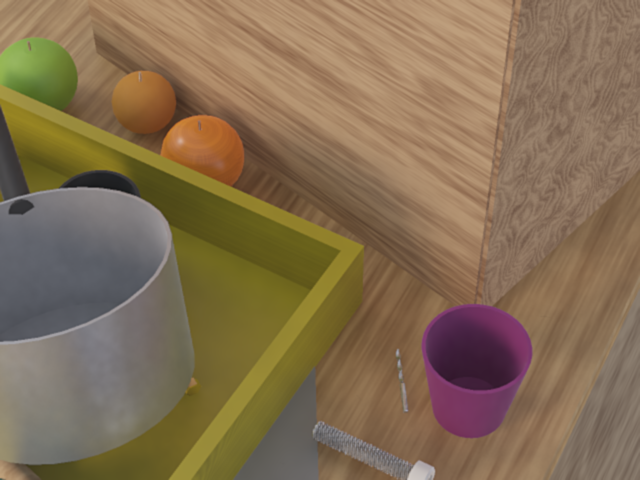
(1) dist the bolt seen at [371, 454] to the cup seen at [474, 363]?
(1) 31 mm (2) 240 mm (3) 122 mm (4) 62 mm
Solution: (3) 122 mm
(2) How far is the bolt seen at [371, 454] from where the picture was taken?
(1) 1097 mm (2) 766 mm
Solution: (1) 1097 mm
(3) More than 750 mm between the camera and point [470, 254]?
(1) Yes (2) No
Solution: (1) Yes
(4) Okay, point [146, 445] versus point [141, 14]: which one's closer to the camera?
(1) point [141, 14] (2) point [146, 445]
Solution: (2) point [146, 445]
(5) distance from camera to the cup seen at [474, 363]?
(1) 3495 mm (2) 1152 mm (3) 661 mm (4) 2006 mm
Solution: (2) 1152 mm
